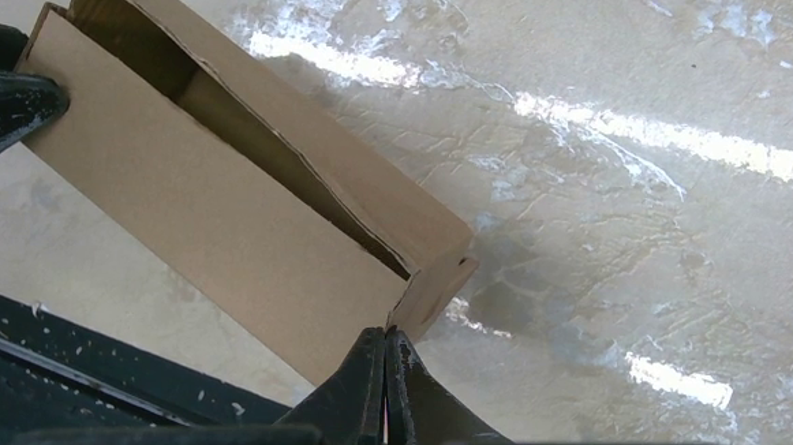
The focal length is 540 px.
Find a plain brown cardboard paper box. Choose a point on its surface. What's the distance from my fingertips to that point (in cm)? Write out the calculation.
Where the fingertips would meet: pixel (385, 340), depth ~ 14.9 cm
Plain brown cardboard paper box: pixel (295, 227), depth ~ 17.5 cm
Forward = object depth - fingertip depth = 17.5 - 14.9 = 2.6 cm
Right of the fingertips ~ -2.9 cm
Down from the fingertips ~ -3.4 cm
Distance = sqrt(forward**2 + right**2 + down**2) = sqrt(2.6**2 + (-2.9)**2 + (-3.4)**2) = 5.2 cm
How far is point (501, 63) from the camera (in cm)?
23.7
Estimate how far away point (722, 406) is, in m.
0.231
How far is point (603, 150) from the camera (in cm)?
23.1
